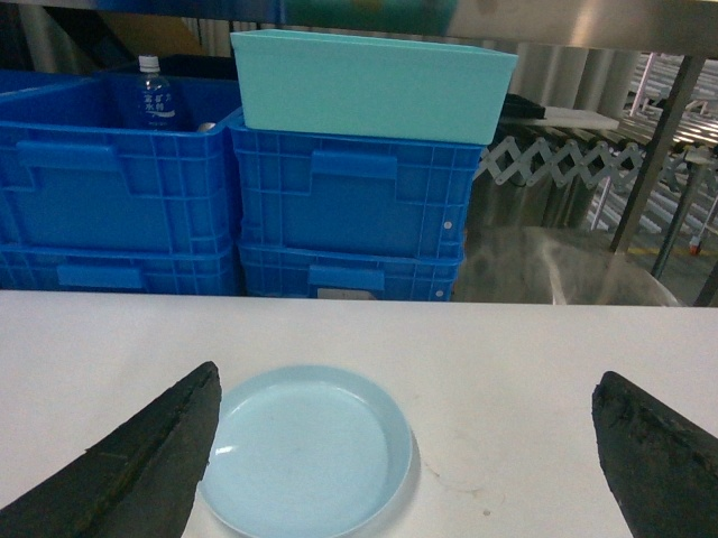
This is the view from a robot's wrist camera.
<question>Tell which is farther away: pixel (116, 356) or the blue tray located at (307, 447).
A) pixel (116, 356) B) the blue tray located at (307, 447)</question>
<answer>A)</answer>
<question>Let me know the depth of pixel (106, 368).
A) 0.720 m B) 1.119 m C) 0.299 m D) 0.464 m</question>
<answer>D)</answer>
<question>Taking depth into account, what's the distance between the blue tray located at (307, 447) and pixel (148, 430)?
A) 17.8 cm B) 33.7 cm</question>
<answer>B)</answer>
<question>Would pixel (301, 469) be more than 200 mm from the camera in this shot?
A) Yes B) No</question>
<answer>A)</answer>
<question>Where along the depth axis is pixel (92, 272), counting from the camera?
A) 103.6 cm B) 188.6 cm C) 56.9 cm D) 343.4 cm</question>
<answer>C)</answer>
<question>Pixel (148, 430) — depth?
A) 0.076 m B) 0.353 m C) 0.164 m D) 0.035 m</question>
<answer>A)</answer>
